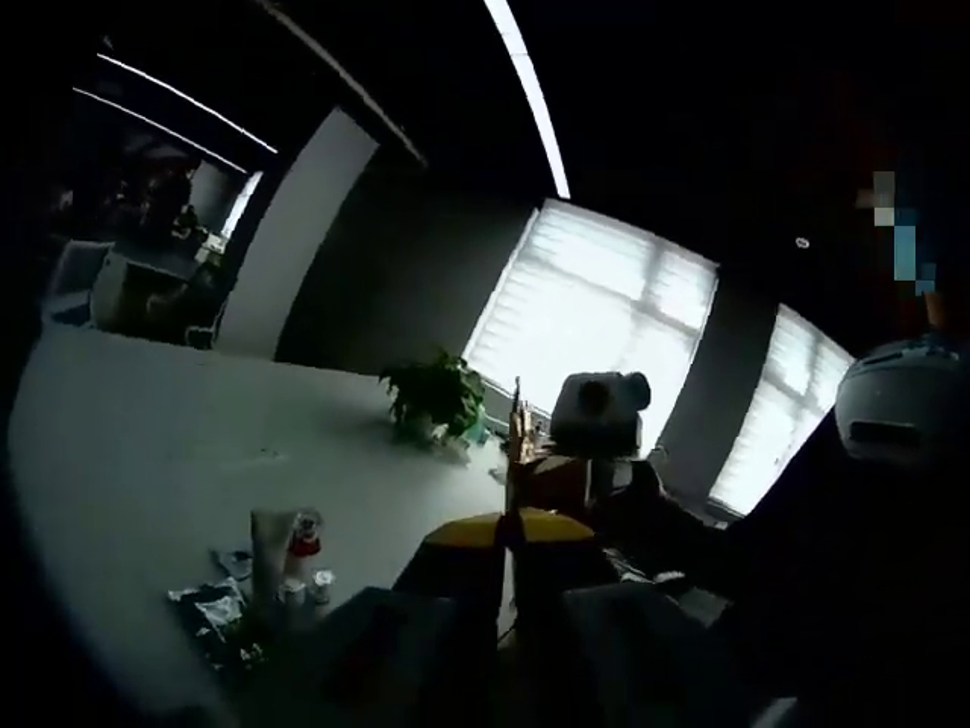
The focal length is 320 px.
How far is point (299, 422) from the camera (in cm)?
79.3
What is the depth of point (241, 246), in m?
2.027
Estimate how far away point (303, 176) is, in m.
2.086
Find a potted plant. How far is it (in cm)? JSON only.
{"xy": [440, 393], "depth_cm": 110.6}
